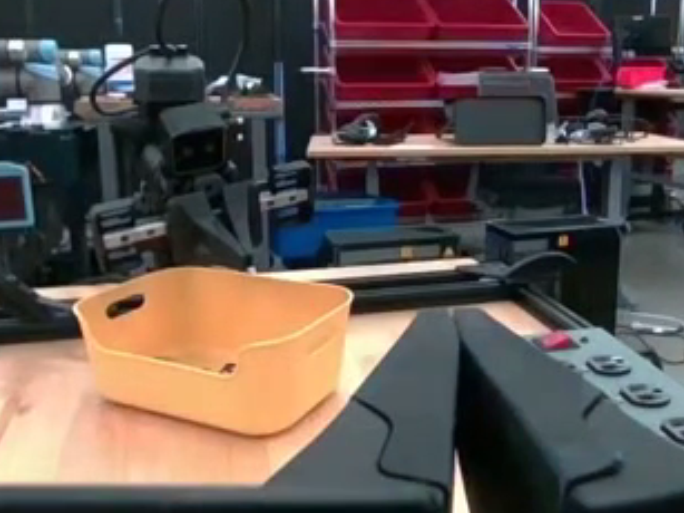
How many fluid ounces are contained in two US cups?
Two US cups contain 16 US fluid ounces.

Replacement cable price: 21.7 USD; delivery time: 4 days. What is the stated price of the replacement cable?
21.7 USD

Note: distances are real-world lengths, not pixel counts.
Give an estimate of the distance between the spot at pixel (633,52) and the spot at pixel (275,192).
~4.24 m

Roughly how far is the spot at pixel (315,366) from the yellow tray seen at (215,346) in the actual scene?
~0.15 m

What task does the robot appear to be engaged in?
Tabletop robotic manipulation

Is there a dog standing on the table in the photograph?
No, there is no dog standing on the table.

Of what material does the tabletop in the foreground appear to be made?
The tabletop appears to be made of light-coloured wood.

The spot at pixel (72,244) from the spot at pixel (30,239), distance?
~0.15 m

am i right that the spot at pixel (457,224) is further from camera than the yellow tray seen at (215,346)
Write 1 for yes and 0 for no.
1

